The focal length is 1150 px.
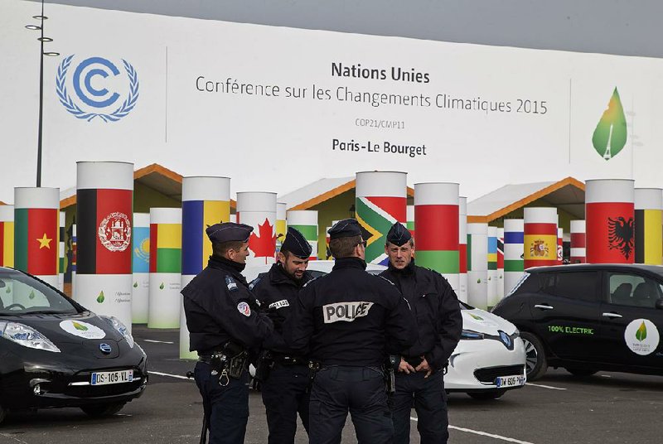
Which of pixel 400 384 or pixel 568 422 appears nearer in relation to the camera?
pixel 400 384

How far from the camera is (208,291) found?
255 inches

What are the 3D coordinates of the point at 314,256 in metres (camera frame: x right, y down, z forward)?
(-0.42, 0.84, 28.30)

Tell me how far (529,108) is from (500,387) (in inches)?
1450

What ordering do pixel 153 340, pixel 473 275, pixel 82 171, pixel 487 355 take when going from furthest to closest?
1. pixel 473 275
2. pixel 153 340
3. pixel 82 171
4. pixel 487 355

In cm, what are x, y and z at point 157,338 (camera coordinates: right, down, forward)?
(-335, 225, 2227)

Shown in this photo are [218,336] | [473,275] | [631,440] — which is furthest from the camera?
[473,275]

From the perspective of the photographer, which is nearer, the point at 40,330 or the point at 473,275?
the point at 40,330

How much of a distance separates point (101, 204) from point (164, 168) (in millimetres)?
21572

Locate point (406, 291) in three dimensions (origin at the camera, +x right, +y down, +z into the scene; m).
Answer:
(0.48, 0.44, 7.31)

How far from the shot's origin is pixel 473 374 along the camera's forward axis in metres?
11.8

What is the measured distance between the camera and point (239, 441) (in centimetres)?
640

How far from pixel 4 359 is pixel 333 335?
4.89 meters

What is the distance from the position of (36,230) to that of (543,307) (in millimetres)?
10107

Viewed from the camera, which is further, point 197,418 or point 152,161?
point 152,161

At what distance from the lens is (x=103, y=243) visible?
16.1 meters

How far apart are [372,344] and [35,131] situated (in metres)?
34.5

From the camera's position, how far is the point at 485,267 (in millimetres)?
35969

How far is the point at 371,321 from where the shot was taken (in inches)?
238

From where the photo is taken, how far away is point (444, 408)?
7156 millimetres

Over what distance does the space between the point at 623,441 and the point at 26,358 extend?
515 cm

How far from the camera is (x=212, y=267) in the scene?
6.61 m

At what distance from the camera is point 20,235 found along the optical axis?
67.8ft
